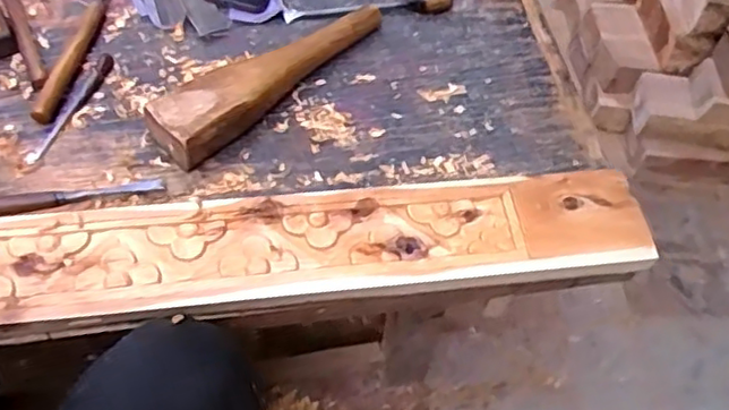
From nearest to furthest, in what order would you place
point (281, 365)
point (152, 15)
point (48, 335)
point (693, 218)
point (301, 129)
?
point (48, 335)
point (301, 129)
point (152, 15)
point (281, 365)
point (693, 218)

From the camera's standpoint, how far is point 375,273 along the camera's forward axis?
615 mm

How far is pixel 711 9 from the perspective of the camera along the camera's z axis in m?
1.215

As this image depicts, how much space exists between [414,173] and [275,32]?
0.788ft

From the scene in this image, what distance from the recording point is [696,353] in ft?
3.744

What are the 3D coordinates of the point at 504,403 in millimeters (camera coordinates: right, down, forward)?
(209, 297, 1078)

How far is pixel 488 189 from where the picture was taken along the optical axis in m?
0.665

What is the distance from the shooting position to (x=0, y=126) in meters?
0.696

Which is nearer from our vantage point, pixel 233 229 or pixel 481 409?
pixel 233 229

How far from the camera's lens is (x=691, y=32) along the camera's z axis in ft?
4.101

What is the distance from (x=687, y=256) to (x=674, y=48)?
14.46 inches

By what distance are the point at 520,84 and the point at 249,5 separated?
31.6cm

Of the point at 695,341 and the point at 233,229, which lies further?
the point at 695,341

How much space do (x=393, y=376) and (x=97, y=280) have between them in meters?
0.588

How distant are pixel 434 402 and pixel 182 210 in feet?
1.919

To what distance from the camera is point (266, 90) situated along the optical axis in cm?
70.8

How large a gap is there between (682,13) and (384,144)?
0.806 metres

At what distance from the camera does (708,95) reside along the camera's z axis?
1226mm

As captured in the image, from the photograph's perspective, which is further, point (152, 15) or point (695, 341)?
point (695, 341)

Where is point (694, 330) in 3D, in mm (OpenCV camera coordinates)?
(530, 201, 1158)

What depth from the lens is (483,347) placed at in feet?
3.647

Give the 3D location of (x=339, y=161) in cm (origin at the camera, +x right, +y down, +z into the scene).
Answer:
(-2.5, -4.3, 70.9)

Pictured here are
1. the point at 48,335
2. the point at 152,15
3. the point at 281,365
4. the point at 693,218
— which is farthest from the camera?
the point at 693,218
